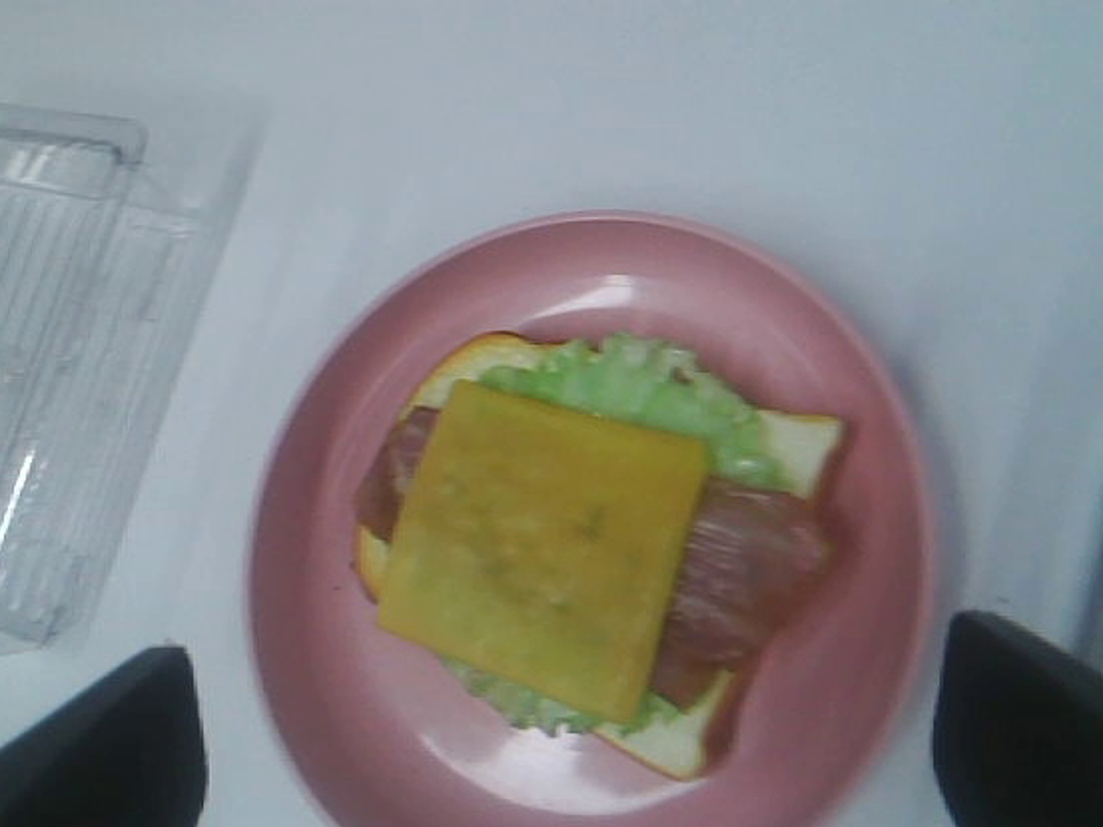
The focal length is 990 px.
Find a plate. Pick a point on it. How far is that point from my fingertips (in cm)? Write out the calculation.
Where the fingertips would meet: pixel (552, 701), depth: about 12.0 cm
Plate: pixel (513, 826), depth: about 29.9 cm
Forward = object depth - fingertip depth = 29.9 - 12.0 = 17.9 cm
Right of the fingertips: about -1.1 cm
Down from the fingertips: about 8.3 cm
Straight-line distance = sqrt(forward^2 + right^2 + down^2) = sqrt(17.9^2 + (-1.1)^2 + 8.3^2) = 19.8 cm
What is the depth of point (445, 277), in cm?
32.3
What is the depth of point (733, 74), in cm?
33.8
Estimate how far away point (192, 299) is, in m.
0.390
